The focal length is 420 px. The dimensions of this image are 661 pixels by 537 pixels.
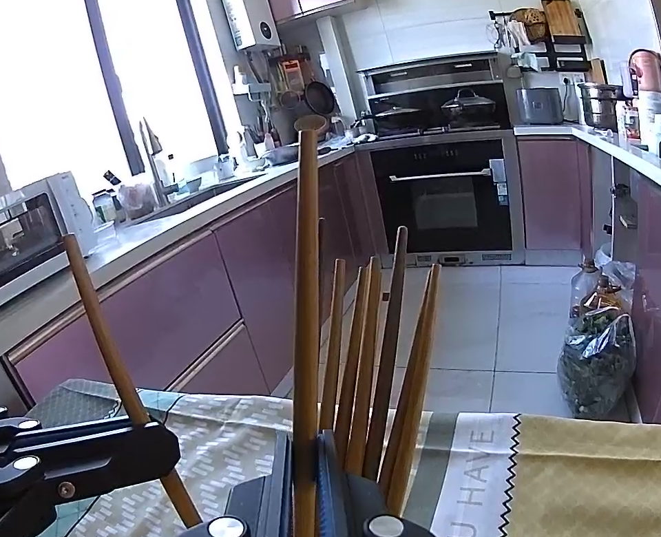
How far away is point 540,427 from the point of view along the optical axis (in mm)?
285

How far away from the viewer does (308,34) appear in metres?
2.632

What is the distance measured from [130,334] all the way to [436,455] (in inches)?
32.68

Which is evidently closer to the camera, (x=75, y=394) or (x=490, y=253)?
(x=75, y=394)

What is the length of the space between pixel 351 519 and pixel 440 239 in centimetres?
243.5

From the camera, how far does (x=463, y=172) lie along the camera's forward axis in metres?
2.194

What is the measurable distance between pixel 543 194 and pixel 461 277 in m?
0.667

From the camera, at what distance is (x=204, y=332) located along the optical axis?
116.3 cm

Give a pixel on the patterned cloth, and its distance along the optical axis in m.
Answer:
[642,522], 0.183 m

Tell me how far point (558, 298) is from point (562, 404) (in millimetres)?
776

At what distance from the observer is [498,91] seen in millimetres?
2257

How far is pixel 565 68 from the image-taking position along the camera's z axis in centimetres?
214.4

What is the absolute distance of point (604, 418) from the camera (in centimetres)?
107.0

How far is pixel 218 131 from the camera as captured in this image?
2377mm

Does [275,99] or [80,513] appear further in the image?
[275,99]

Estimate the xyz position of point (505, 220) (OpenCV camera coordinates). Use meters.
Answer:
(0.975, -0.295, 2.221)

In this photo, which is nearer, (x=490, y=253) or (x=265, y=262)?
(x=265, y=262)

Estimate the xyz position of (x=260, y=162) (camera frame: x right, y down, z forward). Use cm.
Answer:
(-34.2, -54.6, 208.0)
